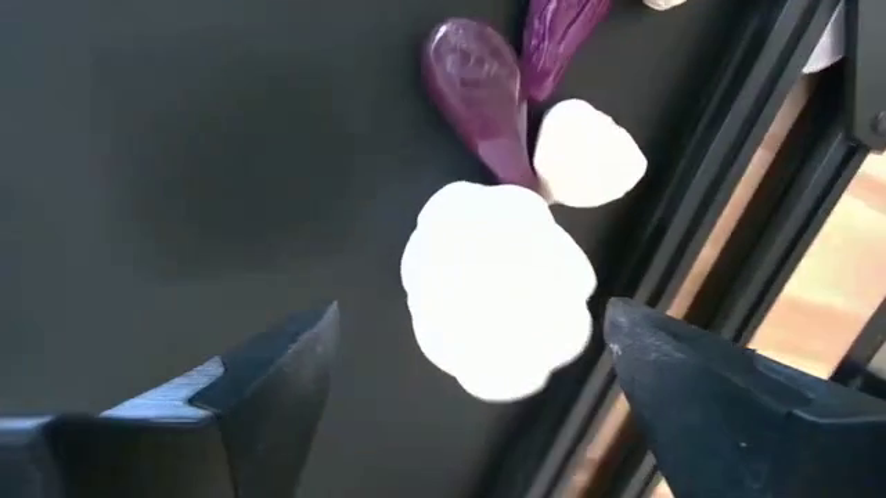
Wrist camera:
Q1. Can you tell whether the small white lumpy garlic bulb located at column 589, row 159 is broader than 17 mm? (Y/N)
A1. Y

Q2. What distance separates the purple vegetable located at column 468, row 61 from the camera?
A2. roughly 132 mm

